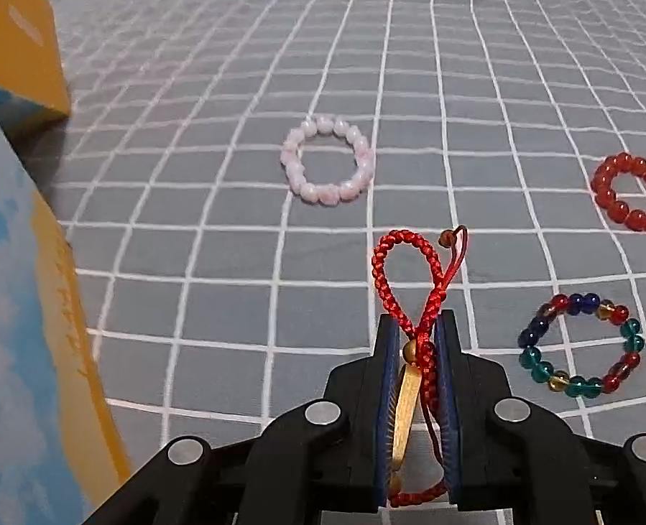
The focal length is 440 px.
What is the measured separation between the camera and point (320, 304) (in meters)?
0.22

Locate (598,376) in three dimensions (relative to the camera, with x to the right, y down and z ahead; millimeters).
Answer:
(135, 61, 186)

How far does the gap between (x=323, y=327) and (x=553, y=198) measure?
6.57 inches

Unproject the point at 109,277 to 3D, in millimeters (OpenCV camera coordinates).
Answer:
(-129, 11, 243)

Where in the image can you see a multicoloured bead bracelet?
(580, 345)

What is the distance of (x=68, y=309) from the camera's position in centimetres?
21.0

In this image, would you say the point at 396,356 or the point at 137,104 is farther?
the point at 137,104

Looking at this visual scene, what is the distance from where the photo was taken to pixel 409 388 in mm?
113

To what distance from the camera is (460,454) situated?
67 mm

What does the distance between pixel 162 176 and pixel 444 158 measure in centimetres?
19.5

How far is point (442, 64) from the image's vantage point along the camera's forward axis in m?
0.36

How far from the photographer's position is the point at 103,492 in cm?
14.4

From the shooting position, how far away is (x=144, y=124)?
0.34 metres

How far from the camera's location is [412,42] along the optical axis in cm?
39.5

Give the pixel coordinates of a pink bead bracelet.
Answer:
(328, 168)

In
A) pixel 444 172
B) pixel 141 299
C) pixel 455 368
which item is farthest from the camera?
pixel 444 172

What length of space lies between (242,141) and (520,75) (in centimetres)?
25.6

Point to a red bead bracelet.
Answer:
(635,193)

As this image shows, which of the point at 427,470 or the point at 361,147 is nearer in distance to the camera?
the point at 427,470

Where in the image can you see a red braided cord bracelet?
(409, 281)

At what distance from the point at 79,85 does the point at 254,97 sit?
0.748 feet
